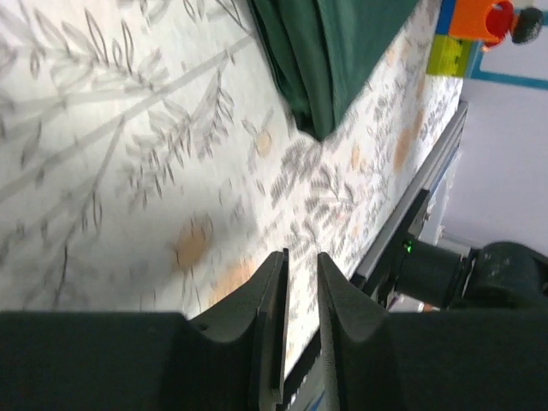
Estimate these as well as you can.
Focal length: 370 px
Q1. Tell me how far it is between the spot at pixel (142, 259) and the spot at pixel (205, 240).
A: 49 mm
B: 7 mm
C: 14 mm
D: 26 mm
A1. D

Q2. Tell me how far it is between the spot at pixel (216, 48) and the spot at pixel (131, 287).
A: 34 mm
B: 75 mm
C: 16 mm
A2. B

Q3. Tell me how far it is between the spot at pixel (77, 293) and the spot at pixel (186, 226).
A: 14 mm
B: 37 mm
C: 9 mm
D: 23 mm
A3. B

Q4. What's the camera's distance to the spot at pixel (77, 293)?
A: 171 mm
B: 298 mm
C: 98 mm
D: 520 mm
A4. C

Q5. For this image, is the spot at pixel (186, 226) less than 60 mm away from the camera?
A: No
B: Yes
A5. A

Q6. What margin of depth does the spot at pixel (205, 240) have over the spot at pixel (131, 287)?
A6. 22 mm

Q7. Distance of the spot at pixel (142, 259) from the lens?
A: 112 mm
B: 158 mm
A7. A

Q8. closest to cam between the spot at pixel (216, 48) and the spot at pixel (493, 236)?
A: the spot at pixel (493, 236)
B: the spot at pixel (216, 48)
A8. B

